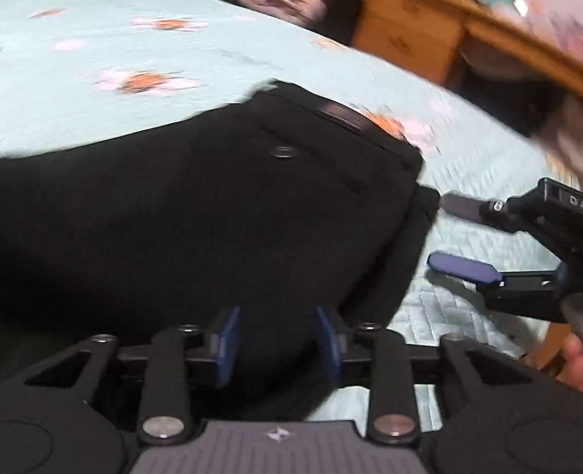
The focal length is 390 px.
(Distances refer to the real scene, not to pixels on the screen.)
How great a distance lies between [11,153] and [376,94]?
1.913ft

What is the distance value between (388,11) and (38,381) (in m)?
1.656

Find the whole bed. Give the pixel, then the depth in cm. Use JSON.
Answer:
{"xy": [84, 33], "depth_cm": 66.2}

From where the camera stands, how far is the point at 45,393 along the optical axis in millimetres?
67

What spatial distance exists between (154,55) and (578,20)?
5.948 feet

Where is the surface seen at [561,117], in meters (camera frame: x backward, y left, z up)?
(-1.185, -1.032, 0.437)

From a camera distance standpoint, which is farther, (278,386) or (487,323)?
(487,323)

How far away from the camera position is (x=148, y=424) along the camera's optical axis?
0.213ft

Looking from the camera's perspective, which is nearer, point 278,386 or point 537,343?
point 278,386

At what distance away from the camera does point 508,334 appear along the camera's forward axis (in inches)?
11.39

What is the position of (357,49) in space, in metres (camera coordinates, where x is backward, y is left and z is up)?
(-1.521, -0.285, 0.793)

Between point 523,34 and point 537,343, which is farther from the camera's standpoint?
point 523,34

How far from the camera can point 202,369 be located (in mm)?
100

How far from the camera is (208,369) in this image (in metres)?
0.100

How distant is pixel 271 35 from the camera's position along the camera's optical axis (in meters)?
0.845

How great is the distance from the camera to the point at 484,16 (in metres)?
1.111

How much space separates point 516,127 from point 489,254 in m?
1.292

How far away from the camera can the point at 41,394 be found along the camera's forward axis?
0.217 feet
